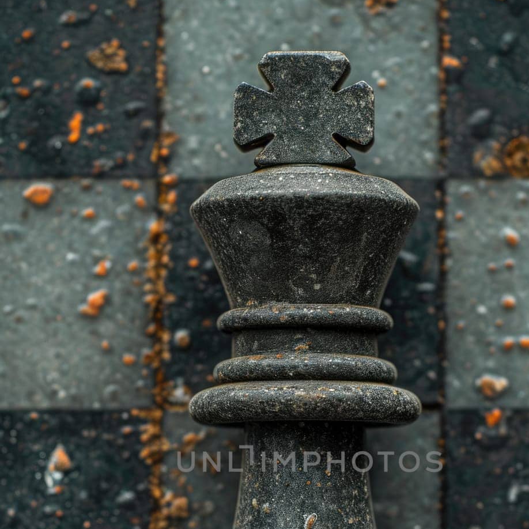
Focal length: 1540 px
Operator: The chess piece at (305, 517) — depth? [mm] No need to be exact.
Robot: Approximately 190 millimeters
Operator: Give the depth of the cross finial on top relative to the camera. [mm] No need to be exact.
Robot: Approximately 191 millimeters
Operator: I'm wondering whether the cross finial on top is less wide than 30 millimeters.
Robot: Yep
